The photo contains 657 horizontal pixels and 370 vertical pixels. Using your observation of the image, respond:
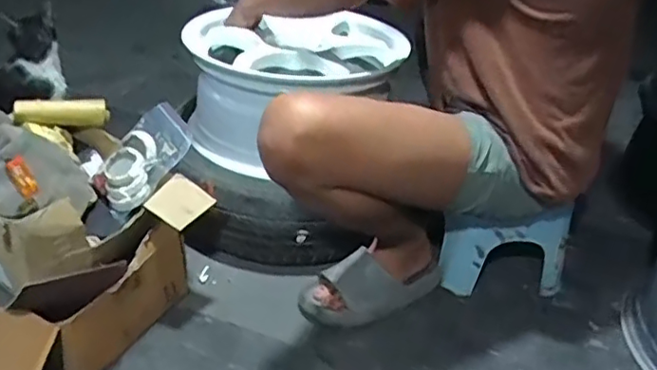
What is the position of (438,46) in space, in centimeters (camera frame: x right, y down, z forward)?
(18.9, -24.0, 105.2)

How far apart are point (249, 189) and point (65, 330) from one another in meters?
0.391

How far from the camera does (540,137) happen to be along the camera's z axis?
909 mm

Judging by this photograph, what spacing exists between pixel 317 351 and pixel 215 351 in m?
0.170

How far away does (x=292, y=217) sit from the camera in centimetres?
111.1

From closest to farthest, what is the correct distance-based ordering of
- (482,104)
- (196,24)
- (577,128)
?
(577,128) → (482,104) → (196,24)

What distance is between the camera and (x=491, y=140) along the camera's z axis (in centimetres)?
94.5

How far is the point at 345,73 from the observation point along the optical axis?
1.099 metres

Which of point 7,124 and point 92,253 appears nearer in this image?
point 92,253

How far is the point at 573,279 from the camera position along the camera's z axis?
126.2 centimetres

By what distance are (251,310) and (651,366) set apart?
671 millimetres

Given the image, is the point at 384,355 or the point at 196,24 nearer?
the point at 384,355

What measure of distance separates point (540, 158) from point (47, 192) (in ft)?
2.461

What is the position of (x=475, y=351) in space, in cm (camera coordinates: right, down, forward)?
(25.2, 28.6, 104.7)

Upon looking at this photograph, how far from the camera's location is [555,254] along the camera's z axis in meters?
1.080

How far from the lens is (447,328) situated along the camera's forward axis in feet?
3.481

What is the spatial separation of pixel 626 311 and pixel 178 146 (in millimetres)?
808

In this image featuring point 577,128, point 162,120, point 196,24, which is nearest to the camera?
point 577,128

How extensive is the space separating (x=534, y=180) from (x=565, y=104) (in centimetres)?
12.0

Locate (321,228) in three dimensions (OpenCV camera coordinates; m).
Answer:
(-0.013, 0.079, 1.111)

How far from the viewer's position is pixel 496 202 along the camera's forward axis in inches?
37.57

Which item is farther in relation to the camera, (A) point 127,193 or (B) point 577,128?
(A) point 127,193

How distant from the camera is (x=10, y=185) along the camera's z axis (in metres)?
0.917
